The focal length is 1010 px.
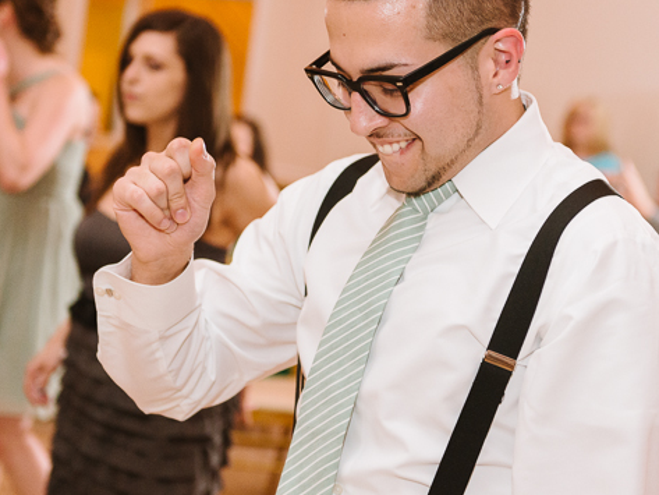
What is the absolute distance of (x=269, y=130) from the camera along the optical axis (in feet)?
26.9

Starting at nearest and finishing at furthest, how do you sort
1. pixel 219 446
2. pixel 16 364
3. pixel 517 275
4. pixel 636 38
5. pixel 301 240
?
pixel 517 275
pixel 301 240
pixel 219 446
pixel 16 364
pixel 636 38

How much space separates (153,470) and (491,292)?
54.9 inches

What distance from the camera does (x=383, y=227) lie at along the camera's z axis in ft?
4.20

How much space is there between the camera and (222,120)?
2.53m

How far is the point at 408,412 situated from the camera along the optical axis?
1175 mm

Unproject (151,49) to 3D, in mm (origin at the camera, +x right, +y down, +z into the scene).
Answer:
(-434, -482, 2469)

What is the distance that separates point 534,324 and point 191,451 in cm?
143

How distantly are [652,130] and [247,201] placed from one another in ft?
17.7

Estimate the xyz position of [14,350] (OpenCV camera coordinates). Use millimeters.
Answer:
(-1017, 332, 3326)

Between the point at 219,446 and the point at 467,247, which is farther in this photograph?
the point at 219,446

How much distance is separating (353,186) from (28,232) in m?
2.34

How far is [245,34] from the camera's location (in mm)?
8537

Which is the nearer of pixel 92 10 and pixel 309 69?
pixel 309 69

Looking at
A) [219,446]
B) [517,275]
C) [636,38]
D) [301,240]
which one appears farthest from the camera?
[636,38]

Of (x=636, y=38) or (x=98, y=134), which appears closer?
(x=636, y=38)

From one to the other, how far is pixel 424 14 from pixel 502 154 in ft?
0.66

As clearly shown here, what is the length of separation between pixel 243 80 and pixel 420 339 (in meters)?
7.49

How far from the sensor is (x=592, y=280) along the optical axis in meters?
1.06

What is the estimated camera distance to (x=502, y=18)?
3.93 ft

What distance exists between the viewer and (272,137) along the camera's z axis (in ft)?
26.9

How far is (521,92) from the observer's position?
1313mm

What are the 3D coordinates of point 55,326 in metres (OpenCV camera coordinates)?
(-0.94, 0.27, 3.52)
